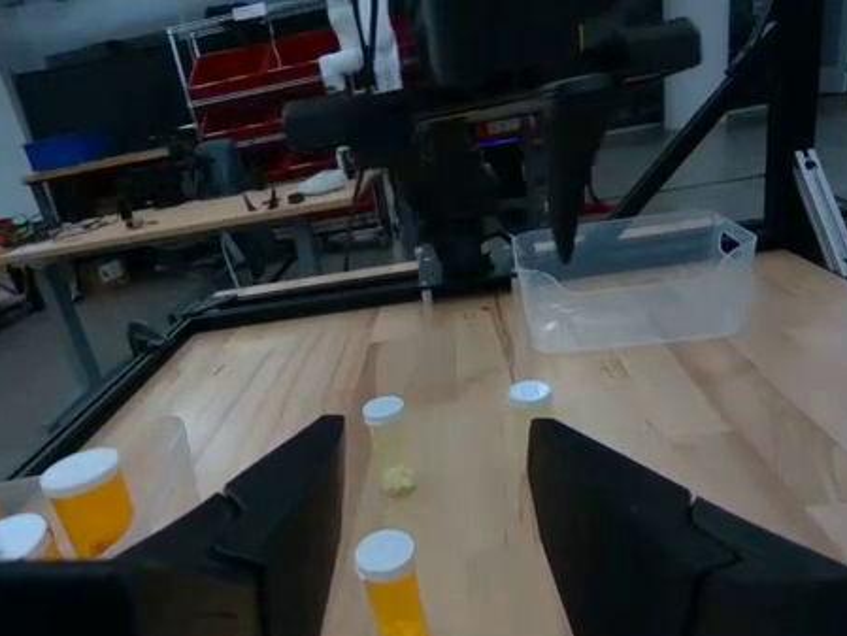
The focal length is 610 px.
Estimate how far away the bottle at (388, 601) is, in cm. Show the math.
Actual size ~ 2.2 cm
Opposite edges: (370, 605), (420, 596)
Size in the image = sqrt((420 - 370)**2 + (605 - 596)**2) = 51 px
Depth = focal length * actual size / size in the image = 610 * 2.2 / 51 = 26.3 cm
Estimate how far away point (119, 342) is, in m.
3.253
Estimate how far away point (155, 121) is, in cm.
449.8
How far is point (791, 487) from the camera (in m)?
0.344
